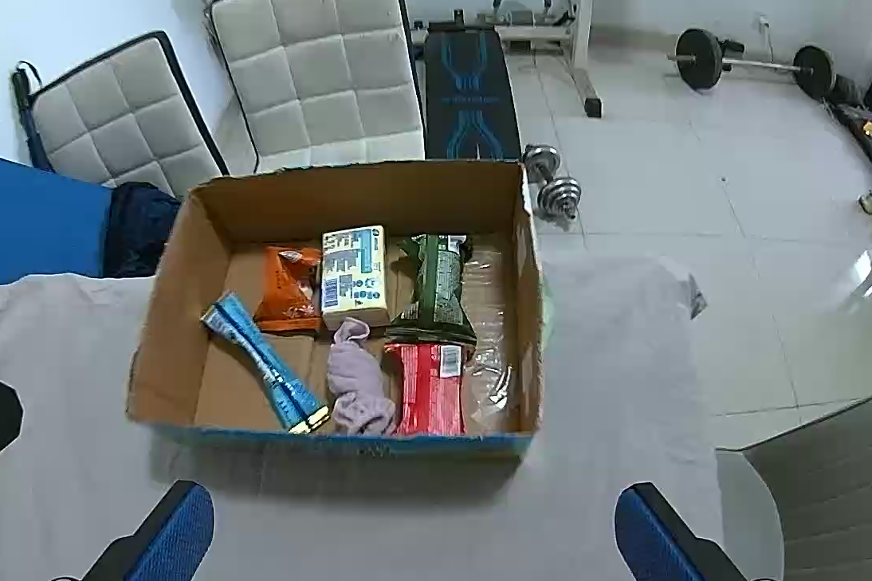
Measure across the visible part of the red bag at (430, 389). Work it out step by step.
Physical size ≈ 5.0 cm
Endpoints: (402, 390), (461, 388)
Size in pixels = √((461 - 402)² + (390 - 388)²) = 59 px
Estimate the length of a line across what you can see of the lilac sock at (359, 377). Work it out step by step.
Physical size ≈ 4.9 cm
Endpoints: (327, 383), (383, 373)
Size in pixels = √((383 - 327)² + (383 - 373)²) = 57 px
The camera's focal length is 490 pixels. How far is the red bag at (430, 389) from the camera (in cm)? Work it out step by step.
Distance = focal length × physical size / size in pixels = 490 × 5.0 / 59 = 41.5 cm
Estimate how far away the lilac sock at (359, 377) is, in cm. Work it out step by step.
Distance = focal length × physical size / size in pixels = 490 × 4.9 / 57 = 42.1 cm
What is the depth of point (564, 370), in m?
0.439
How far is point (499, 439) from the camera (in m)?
0.322
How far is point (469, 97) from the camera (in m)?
1.429
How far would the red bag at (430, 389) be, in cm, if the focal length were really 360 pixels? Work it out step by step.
Distance = focal length × physical size / size in pixels = 360 × 5.0 / 59 = 30.5 cm
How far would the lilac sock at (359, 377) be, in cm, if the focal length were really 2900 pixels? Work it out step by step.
Distance = focal length × physical size / size in pixels = 2900 × 4.9 / 57 = 249.3 cm
